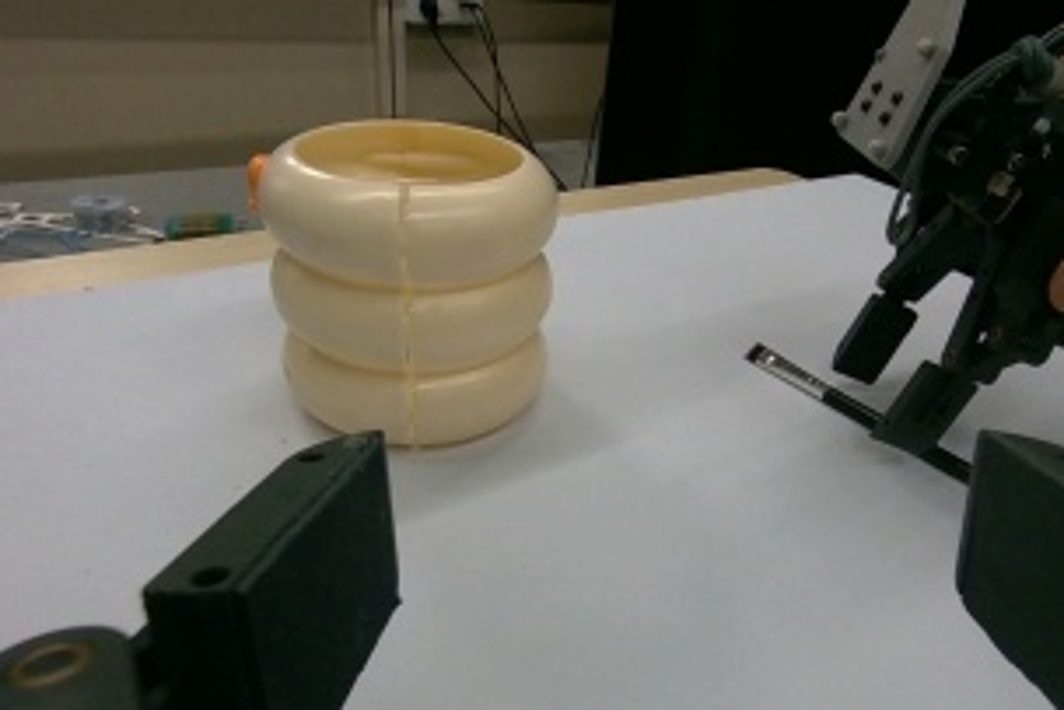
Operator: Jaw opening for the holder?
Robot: around 9.9 cm
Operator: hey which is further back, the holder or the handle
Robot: the handle
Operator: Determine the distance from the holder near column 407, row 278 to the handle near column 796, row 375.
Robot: around 20.0 cm
